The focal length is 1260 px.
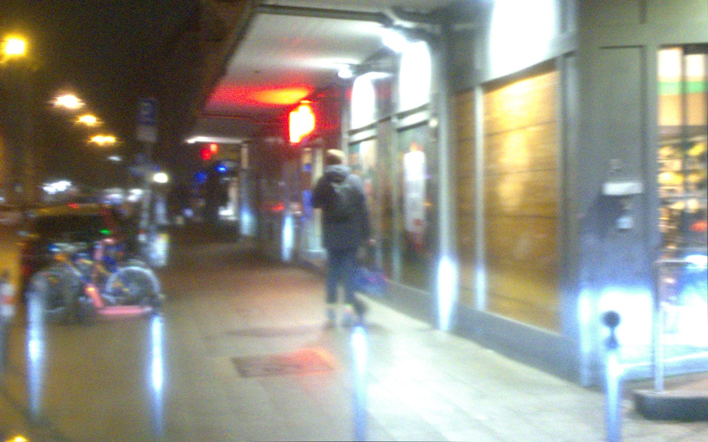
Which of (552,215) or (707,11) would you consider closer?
(707,11)

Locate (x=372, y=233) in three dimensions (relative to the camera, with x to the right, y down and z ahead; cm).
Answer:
(24, 19, 1423)

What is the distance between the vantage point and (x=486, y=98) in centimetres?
1211

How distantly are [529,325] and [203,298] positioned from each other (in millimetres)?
7830

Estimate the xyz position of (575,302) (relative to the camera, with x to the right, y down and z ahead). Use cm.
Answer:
(168, 64, 948)

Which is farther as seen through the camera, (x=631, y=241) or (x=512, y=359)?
(x=512, y=359)

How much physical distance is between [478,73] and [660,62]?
3491 mm

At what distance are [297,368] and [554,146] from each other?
3.13 m

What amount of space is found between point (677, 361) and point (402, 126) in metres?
7.59

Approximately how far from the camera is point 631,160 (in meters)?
9.03

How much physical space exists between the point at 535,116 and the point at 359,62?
7930 millimetres

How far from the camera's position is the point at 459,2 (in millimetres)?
12507

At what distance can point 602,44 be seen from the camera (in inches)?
356

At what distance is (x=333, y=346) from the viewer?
12.6 meters

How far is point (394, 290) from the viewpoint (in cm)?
1403

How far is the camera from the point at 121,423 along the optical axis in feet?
29.5

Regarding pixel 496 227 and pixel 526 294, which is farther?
pixel 496 227

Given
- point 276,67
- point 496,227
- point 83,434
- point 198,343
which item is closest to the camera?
point 83,434

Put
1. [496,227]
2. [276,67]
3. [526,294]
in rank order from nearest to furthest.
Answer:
[526,294]
[496,227]
[276,67]

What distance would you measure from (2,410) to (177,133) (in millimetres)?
10508

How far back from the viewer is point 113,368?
11.9 metres

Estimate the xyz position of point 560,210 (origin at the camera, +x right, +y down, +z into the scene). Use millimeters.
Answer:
(1618, -45, 9789)

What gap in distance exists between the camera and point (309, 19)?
13.1m
